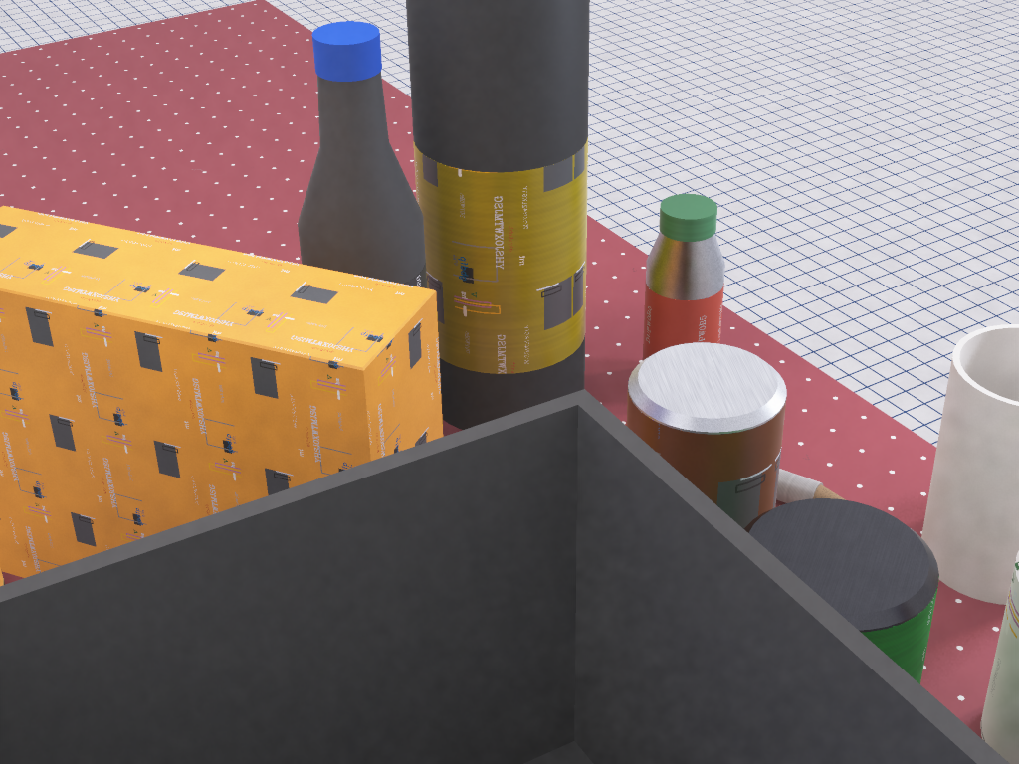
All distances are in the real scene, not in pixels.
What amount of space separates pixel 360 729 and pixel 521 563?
0.278 feet

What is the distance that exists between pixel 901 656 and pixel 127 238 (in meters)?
0.364

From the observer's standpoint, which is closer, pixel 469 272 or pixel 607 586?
pixel 607 586

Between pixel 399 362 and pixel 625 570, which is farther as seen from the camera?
pixel 399 362

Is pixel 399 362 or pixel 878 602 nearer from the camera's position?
pixel 878 602

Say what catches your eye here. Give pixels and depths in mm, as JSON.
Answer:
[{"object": "bottle", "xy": [684, 277], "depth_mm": 791}]

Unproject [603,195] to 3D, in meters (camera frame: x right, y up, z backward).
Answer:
(0.191, 0.379, -3.071)

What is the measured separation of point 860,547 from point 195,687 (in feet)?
0.797

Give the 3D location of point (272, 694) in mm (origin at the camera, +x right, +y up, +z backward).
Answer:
(-82, -108, -523)

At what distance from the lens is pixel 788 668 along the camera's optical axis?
0.458 m

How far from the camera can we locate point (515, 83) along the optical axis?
70.1 cm

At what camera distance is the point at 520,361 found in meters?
0.785

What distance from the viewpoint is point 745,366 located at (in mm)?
639

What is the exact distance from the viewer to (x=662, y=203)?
2.605 ft

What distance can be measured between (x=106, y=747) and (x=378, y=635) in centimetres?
9.9

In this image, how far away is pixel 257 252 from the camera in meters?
0.990

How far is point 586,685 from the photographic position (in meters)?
0.595

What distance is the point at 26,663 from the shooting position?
0.464 metres
